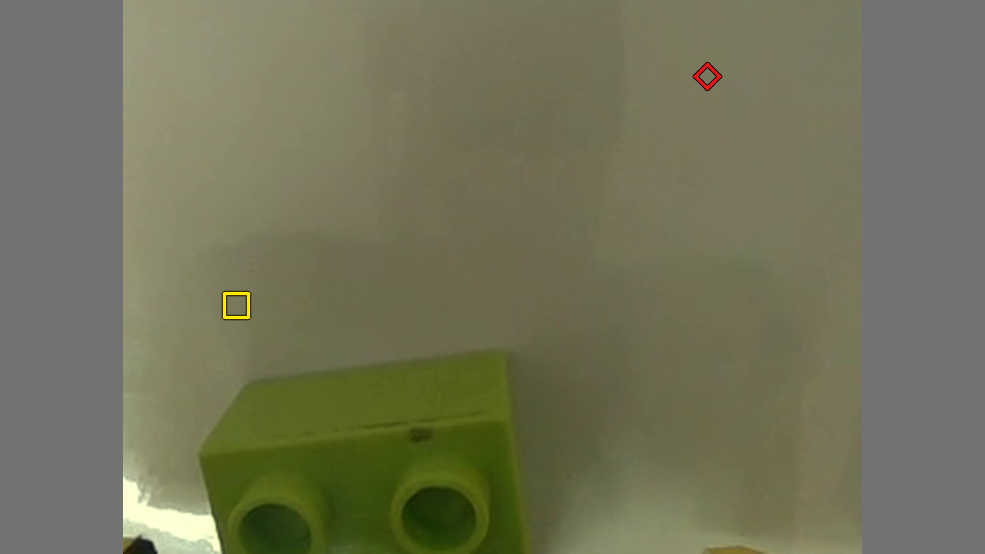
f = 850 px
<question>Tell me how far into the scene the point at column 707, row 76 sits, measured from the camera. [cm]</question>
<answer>Roughly 9.3 centimetres</answer>
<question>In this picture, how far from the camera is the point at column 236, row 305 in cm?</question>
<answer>Roughly 9.9 centimetres</answer>
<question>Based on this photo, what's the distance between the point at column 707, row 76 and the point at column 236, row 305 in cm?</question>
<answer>Roughly 5.9 centimetres</answer>
